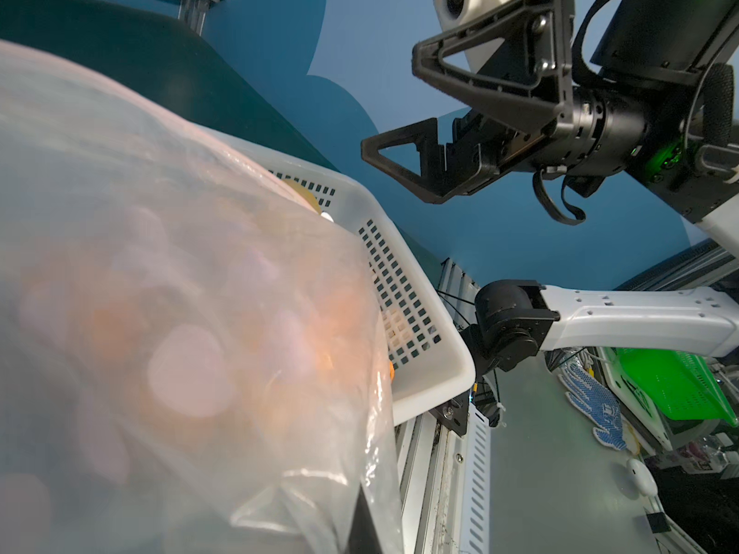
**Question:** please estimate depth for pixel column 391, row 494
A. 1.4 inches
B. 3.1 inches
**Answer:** B

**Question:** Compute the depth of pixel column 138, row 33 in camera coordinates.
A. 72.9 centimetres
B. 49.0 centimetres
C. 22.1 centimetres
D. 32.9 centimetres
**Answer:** B

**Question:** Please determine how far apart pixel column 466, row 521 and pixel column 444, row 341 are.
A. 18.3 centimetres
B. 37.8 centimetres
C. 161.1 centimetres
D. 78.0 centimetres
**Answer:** A

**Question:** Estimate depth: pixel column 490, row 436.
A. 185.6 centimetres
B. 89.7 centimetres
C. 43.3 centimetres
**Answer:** C

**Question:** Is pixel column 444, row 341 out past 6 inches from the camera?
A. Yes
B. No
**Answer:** A

